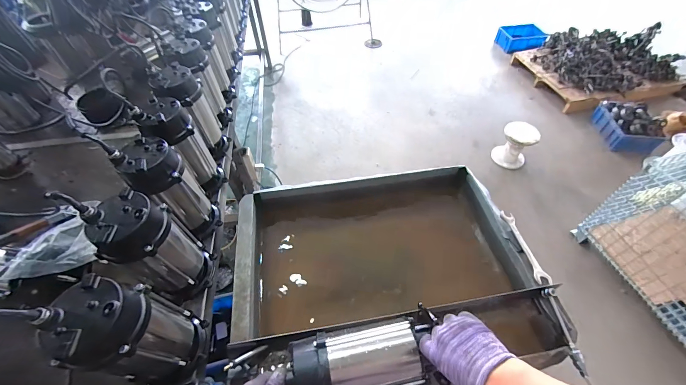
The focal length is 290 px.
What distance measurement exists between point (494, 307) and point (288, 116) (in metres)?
2.10

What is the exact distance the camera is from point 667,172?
125.0 centimetres

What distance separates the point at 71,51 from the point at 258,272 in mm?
1402

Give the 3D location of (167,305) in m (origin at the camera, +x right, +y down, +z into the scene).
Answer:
(-0.363, 0.235, 0.608)

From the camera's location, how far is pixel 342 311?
868mm

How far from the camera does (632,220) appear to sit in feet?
4.91

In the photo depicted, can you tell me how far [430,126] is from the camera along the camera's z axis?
2.23 meters

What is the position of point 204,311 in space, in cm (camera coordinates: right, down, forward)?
(-33.4, 28.8, 70.6)

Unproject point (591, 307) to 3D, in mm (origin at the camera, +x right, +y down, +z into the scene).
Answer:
(1219, 564, 1437)

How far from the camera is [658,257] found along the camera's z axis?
137.8 centimetres

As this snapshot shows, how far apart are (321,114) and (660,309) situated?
7.498ft

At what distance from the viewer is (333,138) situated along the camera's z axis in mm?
2256

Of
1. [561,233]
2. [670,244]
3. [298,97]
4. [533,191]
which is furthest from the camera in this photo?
[298,97]

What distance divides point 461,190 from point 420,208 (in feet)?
0.51

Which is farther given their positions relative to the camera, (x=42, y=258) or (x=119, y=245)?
(x=42, y=258)

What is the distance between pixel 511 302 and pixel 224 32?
1.39 meters

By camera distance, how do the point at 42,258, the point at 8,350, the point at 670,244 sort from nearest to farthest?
the point at 42,258
the point at 8,350
the point at 670,244

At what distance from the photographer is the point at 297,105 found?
247.9 centimetres

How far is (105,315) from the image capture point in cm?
42.5

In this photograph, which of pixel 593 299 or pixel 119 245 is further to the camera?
pixel 593 299

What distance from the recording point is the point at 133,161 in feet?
2.00

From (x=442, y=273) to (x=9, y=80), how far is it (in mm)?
1334

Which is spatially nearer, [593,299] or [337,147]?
[593,299]
